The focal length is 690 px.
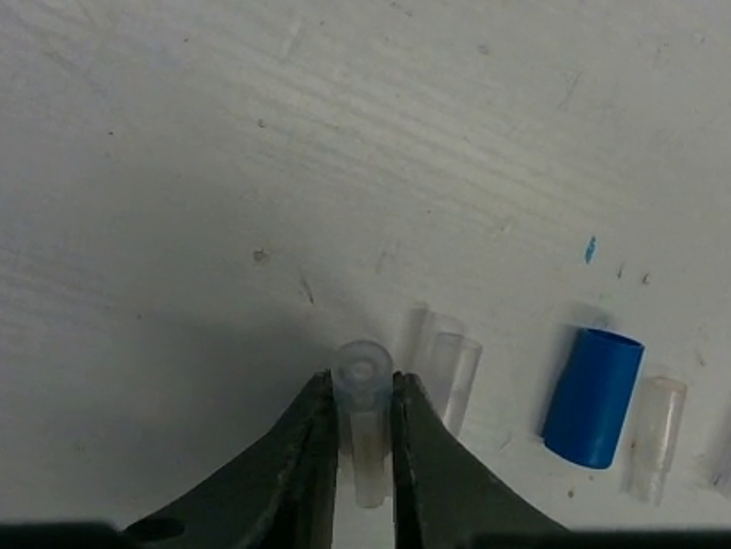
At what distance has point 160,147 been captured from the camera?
0.134 metres

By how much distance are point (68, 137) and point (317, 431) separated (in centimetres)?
7.1

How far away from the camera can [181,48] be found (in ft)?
0.432

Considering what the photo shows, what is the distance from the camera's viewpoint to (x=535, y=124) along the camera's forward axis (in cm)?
15.2

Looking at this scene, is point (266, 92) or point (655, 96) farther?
point (655, 96)

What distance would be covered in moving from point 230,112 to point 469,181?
0.172 feet

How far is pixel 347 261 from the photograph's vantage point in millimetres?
148

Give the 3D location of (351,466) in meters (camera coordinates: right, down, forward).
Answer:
(-0.003, 0.043, 0.155)

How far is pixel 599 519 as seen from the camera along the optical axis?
7.03 inches

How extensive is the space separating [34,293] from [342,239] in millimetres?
60

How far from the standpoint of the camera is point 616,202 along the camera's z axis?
16.1 centimetres

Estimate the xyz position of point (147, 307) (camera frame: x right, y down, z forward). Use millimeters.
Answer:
(-43, 6, 140)

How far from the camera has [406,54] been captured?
0.142m

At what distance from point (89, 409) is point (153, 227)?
0.127ft

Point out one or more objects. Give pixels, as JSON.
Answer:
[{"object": "clear pen cap", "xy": [361, 406]}]

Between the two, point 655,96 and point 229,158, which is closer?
point 229,158

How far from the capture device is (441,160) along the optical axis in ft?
0.486
